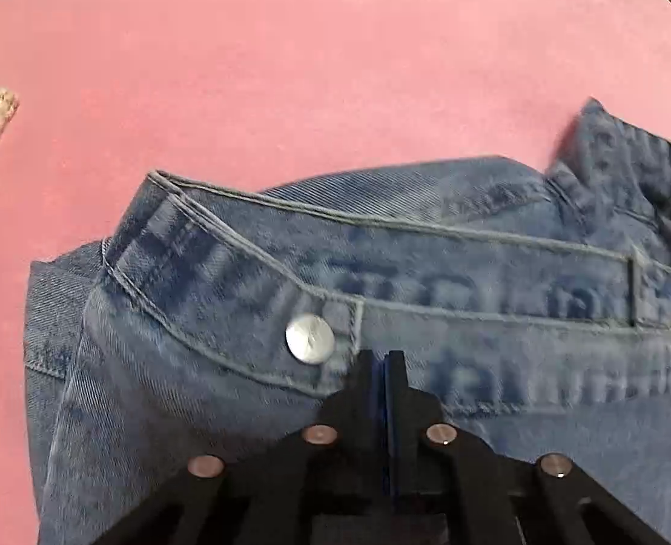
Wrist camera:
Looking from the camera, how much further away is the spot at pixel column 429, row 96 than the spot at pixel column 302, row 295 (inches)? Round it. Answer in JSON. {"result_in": 3}
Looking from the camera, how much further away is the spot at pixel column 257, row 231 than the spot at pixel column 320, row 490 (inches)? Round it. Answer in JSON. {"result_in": 3}
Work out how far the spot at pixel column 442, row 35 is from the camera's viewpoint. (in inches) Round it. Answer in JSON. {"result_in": 9}
